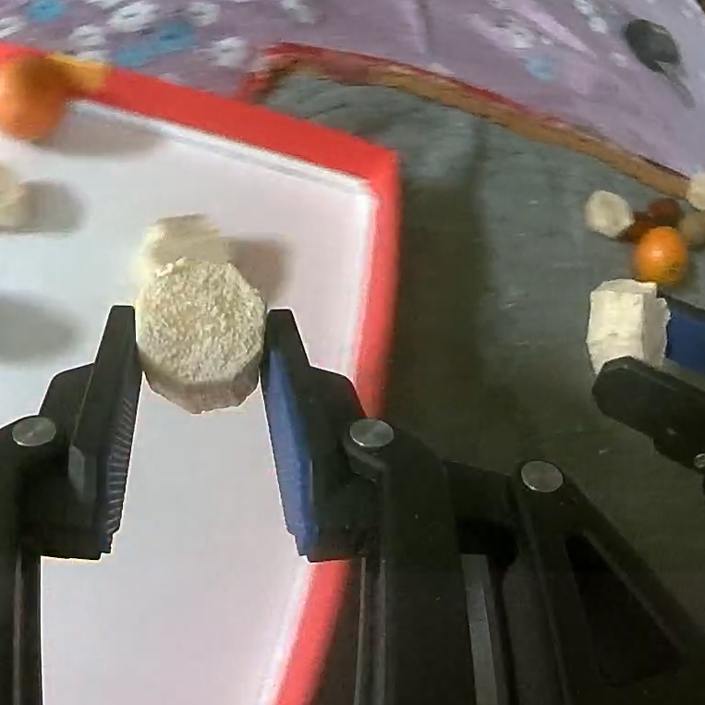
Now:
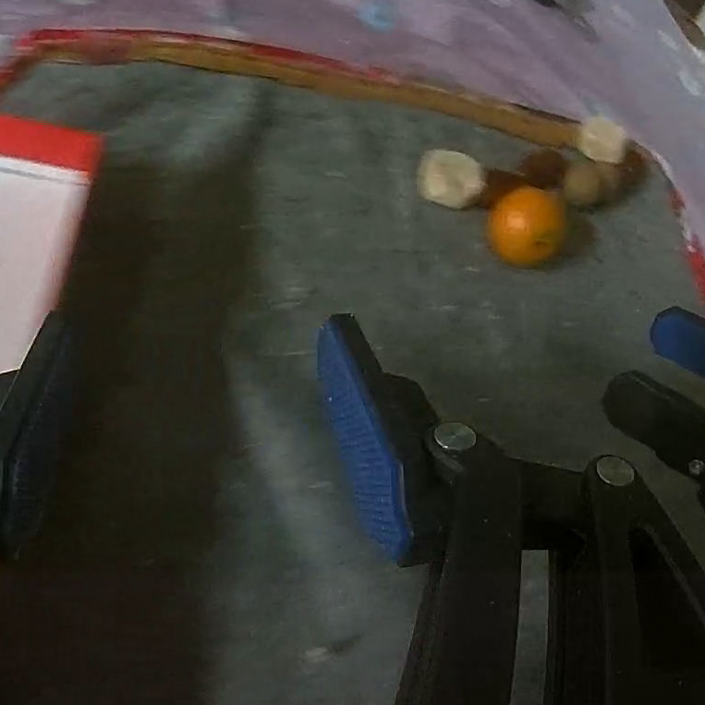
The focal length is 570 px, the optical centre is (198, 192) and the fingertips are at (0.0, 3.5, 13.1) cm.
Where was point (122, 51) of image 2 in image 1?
[363, 74]
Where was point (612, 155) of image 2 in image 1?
out of view
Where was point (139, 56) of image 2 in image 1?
[378, 81]
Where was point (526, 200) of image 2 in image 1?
[663, 237]
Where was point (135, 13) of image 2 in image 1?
[353, 38]
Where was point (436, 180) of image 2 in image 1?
[599, 215]
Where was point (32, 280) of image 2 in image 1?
[347, 275]
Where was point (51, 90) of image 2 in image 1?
[313, 101]
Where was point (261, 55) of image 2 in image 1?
[470, 94]
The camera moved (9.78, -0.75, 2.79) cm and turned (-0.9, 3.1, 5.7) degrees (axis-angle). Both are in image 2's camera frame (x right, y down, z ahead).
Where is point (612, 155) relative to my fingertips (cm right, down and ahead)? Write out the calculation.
Same point in image 1: out of view, so can't triangulate
Depth by eye ≈ 24.6 cm
Right of the camera ≈ 22.2 cm
Down from the camera ≈ -2.0 cm
Offset = (right, down, depth) - fingertips = (22.2, -2.0, 24.6) - (0.0, 3.5, 13.1) = (22.2, -5.5, 11.5) cm
Between the fingers? no
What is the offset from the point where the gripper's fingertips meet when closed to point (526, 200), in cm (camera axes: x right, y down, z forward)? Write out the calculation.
Same point in image 1: (663, 237)
Lens distortion: too large to triangulate
Depth by eye ≈ 21.1 cm
Right of the camera ≈ 13.8 cm
Down from the camera ≈ 0.4 cm
Offset = (right, down, depth) - fingertips = (13.8, 0.4, 21.1) - (0.0, 3.5, 13.1) = (13.8, -3.1, 8.0) cm
Between the fingers? no
